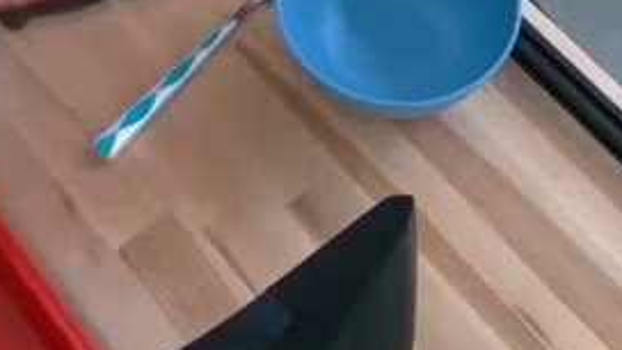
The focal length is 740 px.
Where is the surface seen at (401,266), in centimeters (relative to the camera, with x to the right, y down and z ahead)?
(1.1, 1.1, 8.7)

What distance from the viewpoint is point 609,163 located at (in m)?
0.474

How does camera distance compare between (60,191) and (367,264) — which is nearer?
(367,264)

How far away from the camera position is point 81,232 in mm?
480

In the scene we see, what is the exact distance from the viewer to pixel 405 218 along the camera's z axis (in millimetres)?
95

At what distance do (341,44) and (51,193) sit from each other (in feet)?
0.648

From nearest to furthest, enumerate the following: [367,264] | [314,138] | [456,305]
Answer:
[367,264], [456,305], [314,138]

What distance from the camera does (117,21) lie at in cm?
52.6

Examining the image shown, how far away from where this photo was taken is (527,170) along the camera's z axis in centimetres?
47.6

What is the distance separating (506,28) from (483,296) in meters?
0.165

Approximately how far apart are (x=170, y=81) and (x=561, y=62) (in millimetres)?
260

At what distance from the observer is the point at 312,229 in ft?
1.551

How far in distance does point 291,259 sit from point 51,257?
5.39 inches

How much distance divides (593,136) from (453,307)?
151mm

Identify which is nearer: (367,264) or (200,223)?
(367,264)

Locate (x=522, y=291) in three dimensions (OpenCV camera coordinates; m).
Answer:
(0.131, 0.073, 0.452)

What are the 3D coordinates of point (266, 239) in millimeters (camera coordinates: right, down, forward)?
(-24, 38, 472)

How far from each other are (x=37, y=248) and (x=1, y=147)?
70mm

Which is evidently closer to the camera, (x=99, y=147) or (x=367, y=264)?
(x=367, y=264)

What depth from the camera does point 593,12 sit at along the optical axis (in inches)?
57.64

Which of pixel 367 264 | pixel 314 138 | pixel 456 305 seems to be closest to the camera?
pixel 367 264

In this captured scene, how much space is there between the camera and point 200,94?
506mm

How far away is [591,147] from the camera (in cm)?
47.8
